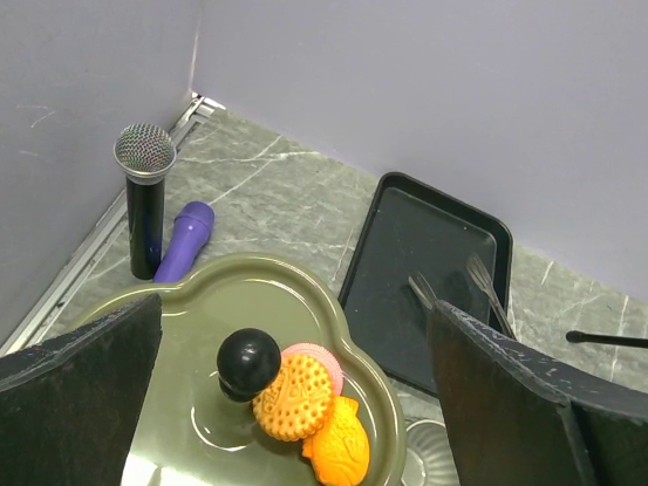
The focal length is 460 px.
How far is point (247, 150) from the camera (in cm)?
71.9
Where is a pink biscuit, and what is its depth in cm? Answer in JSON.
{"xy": [314, 350], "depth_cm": 28.8}
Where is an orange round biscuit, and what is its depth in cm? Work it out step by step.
Position in the image: (291, 409)
Edge pixels: (271, 436), (322, 364)
Span in the image = √((322 − 271)² + (436 − 364)²) = 88 px
Physical span ≈ 4.7 cm
Distance = focal length × physical span ÷ span in the image = 460 × 4.7 ÷ 88 = 24.6 cm
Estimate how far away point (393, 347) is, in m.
0.608
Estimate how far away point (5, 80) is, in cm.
34.7
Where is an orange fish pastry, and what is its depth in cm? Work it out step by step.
Position in the image: (338, 450)
Edge pixels: (319, 480), (360, 423)
Span in the image = √((360 − 319)² + (480 − 423)²) = 70 px
Physical span ≈ 3.7 cm
Distance = focal length × physical span ÷ span in the image = 460 × 3.7 ÷ 70 = 24.3 cm
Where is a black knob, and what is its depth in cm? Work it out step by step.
Position in the image: (249, 356)
Edge pixels: (221, 387), (271, 337)
Span in the image = √((271 − 221)² + (387 − 337)²) = 71 px
Physical span ≈ 3.2 cm
Distance = focal length × physical span ÷ span in the image = 460 × 3.2 ÷ 71 = 20.7 cm
